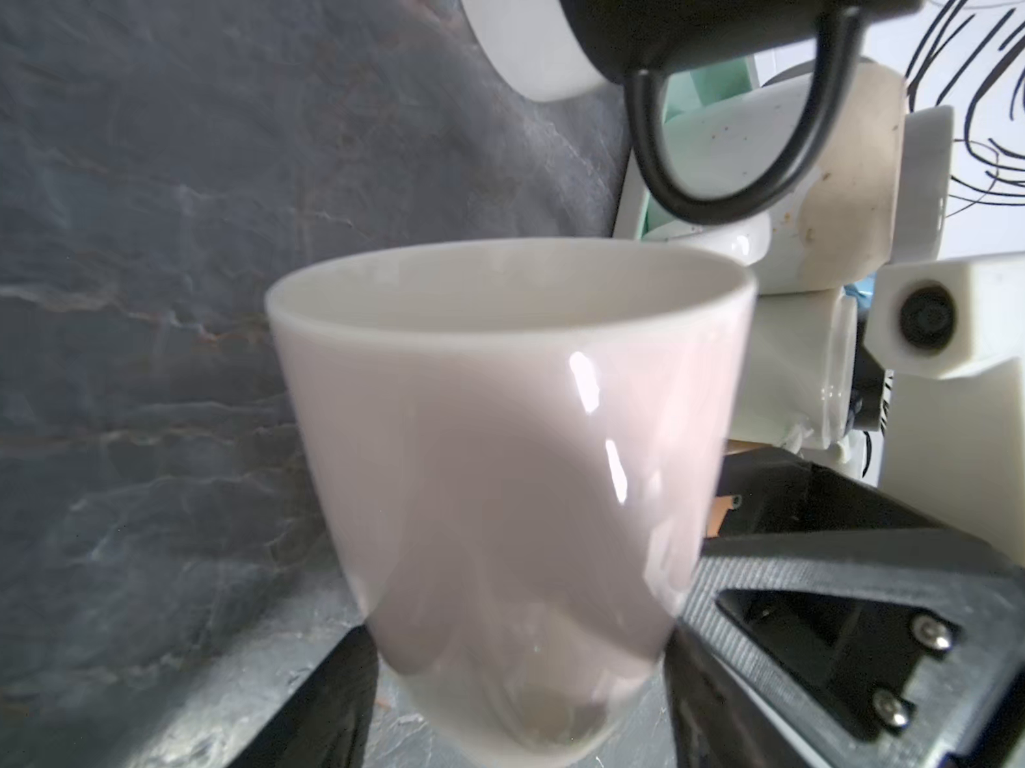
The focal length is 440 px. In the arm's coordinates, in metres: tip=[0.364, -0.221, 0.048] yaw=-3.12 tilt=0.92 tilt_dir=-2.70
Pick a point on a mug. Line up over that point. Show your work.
Mug: at (642, 39)
Going straight down, the gripper lands at: (515, 648)
Gap right in the image ≈ 0.046 m
Gap up in the image ≈ 0.132 m
Image right, in the arm's axes = (cos(yaw), sin(yaw)) = (cos(-3.12), sin(-3.12)) = (-1.000, -0.022)
Image up, in the arm's axes = (-sin(yaw), cos(yaw)) = (0.022, -1.000)
Move = gap right * image right + gap up * image up = 0.046 * (-1.000, -0.022) + 0.132 * (0.022, -1.000) = (-0.043, -0.133) m
Goal = tip + move = (0.364, -0.221) + (-0.043, -0.133) = (0.321, -0.354) m
Distance to move = sqrt((-0.043)^2 + (-0.133)^2) = 0.140 m
Lined up already (within 0.02 m)? 0.140 >= 0.02, so no
